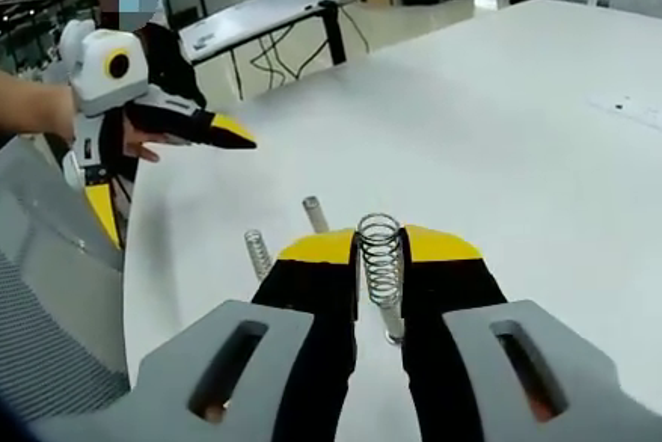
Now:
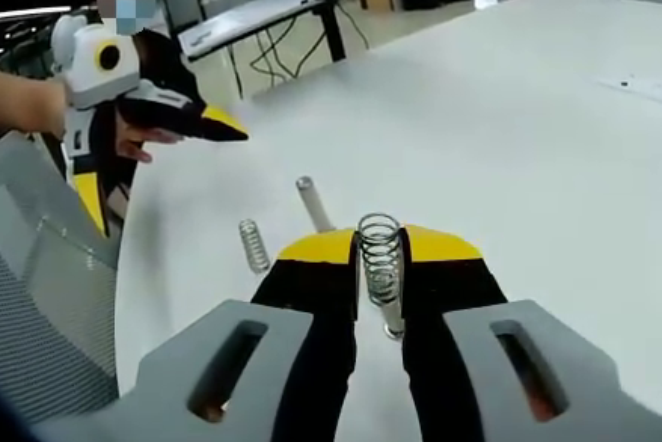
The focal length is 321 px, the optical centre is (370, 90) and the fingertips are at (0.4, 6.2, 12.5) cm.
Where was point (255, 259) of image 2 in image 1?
[262, 267]
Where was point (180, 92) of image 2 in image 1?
[187, 98]
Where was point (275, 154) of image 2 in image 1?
[278, 160]
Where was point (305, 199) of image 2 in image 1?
[310, 215]
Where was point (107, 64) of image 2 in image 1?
[117, 72]
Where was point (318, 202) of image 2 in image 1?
[322, 218]
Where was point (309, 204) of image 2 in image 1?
[317, 220]
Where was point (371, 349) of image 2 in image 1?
[373, 354]
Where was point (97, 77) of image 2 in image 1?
[106, 85]
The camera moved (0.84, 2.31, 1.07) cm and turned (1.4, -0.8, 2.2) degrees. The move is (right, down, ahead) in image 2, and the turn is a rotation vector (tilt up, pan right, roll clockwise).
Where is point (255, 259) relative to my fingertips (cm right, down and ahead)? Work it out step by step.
In image 1: (262, 267)
Lens distortion: too large to triangulate
Depth: about 20.9 cm
Right of the camera: about -8.7 cm
Down from the camera: about 12.9 cm
Offset = (right, down, depth) - fingertips = (-8.7, 12.9, 20.9) - (0.4, 6.2, 12.5) = (-9.1, 6.7, 8.4) cm
Would closing now pinch that exact spot? no
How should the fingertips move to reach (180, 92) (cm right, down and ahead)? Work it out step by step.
In image 1: (187, 98)
Lens distortion: too large to triangulate
Depth: about 26.2 cm
Right of the camera: about -17.7 cm
Down from the camera: about 0.2 cm
Offset = (right, down, depth) - fingertips = (-17.7, 0.2, 26.2) - (0.4, 6.2, 12.5) = (-18.1, -6.0, 13.7) cm
Would closing now pinch that exact spot? no
